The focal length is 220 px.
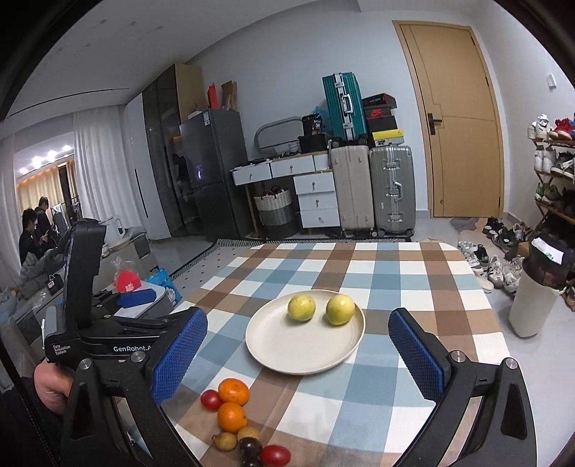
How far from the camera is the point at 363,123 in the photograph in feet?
4.955

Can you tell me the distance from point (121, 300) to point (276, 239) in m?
1.939

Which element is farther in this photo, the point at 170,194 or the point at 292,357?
the point at 170,194

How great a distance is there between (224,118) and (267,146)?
1.898ft

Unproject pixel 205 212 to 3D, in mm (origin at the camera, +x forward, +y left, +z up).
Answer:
(2317, 1045, 411)

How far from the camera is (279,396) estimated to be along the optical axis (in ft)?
0.825

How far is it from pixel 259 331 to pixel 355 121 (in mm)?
1698

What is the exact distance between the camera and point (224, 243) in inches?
90.42

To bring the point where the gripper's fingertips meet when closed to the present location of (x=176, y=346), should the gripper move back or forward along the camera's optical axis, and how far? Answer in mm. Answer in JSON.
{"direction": "back", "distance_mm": 54}

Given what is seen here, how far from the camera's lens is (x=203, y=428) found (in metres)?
0.201

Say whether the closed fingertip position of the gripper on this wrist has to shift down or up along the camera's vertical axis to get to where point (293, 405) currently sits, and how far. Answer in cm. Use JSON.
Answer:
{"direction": "down", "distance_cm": 16.6}

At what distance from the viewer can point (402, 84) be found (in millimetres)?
1497

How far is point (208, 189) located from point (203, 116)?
2.642 feet

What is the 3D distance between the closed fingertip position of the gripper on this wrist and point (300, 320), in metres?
0.255

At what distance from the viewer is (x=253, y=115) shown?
2145mm

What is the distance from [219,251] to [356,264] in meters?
1.816

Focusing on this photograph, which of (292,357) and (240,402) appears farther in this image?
(292,357)

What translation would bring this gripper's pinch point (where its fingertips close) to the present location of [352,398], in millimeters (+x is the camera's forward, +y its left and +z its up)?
(102, -68, -155)

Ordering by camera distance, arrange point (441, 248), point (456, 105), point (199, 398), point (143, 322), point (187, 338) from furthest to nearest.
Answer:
point (456, 105) → point (441, 248) → point (199, 398) → point (143, 322) → point (187, 338)

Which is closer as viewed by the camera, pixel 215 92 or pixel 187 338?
pixel 187 338

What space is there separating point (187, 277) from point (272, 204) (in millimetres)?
994

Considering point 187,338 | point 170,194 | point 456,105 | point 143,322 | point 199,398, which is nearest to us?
point 187,338

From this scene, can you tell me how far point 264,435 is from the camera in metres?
0.195

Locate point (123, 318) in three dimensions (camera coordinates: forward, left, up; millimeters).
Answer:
(140, 152, -61)

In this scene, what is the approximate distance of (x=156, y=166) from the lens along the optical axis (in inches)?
94.21

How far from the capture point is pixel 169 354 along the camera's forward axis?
2.71 inches

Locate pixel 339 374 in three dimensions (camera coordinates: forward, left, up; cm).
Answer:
(27.2, -5.8, -17.6)
